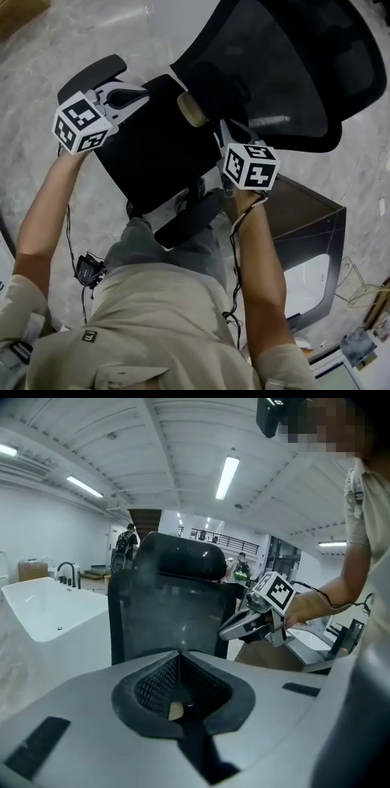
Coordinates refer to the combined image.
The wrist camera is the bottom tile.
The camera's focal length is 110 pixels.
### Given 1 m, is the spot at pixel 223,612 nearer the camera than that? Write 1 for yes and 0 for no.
1

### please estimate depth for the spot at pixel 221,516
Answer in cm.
322.5 cm.

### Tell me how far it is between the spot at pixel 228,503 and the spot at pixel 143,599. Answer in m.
3.661 m.

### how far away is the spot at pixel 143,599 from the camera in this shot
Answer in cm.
38.4 cm.

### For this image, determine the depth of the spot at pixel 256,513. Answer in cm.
287.0 cm.

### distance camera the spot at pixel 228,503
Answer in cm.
277.2 cm.

